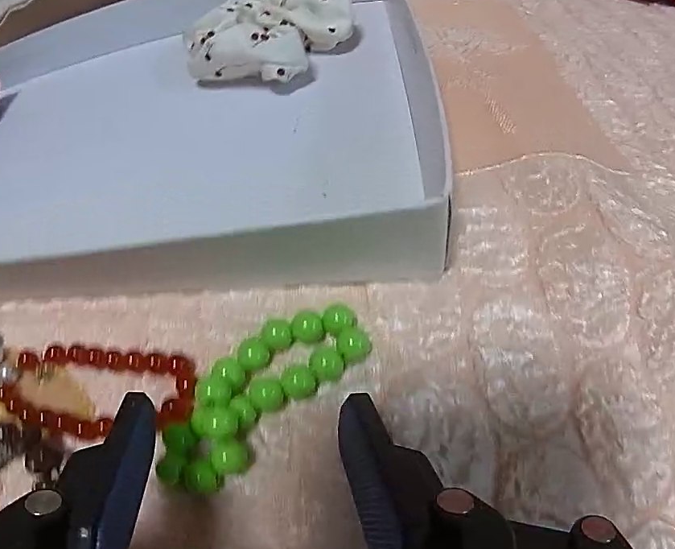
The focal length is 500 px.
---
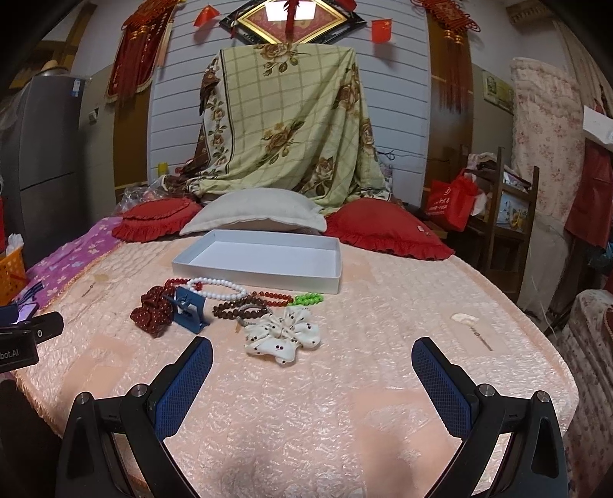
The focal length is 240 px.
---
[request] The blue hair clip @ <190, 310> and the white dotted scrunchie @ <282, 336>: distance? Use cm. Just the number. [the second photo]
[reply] 13.4
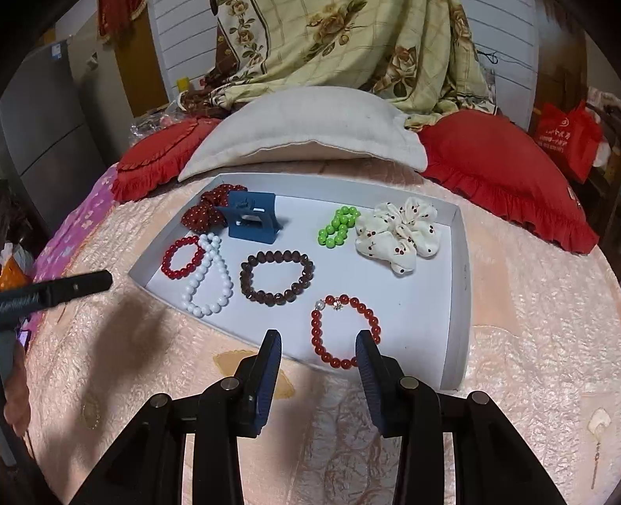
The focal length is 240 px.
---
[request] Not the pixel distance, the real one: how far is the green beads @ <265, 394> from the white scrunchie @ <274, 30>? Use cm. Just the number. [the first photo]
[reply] 16.3
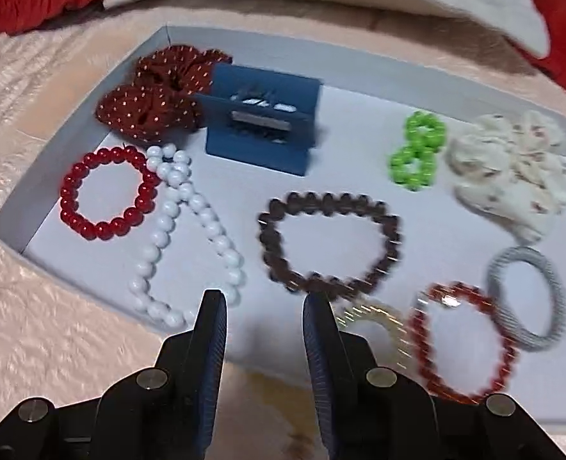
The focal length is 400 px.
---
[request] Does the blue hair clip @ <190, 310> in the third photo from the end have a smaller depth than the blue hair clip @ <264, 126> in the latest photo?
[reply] no
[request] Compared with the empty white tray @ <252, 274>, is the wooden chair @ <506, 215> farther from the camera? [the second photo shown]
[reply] yes
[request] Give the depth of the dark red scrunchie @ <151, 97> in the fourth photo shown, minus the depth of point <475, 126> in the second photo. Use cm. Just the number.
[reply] -85.5
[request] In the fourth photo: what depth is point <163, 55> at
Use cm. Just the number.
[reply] 24.5
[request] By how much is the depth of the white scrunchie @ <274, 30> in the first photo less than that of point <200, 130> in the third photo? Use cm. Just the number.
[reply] 24.7
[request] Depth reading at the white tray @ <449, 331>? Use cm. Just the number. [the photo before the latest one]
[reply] 16.9
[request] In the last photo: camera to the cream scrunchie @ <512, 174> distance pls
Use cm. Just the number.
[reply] 19.7
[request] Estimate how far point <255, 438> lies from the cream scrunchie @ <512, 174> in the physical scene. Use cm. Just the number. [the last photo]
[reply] 19.1
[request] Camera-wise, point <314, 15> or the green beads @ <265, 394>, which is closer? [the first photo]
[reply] green beads @ <265, 394>
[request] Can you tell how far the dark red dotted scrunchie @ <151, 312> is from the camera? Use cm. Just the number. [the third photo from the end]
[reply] 28.1
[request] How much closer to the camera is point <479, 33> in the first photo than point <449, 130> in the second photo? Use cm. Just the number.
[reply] 87.2
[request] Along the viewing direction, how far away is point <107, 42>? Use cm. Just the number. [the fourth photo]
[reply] 30.8
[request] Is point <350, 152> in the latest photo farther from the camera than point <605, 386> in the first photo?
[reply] yes
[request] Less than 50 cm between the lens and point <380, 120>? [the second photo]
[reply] no
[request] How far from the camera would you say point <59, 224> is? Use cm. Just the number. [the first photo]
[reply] 19.0
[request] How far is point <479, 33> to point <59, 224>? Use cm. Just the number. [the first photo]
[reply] 23.1
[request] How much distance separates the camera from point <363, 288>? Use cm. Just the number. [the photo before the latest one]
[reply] 21.4
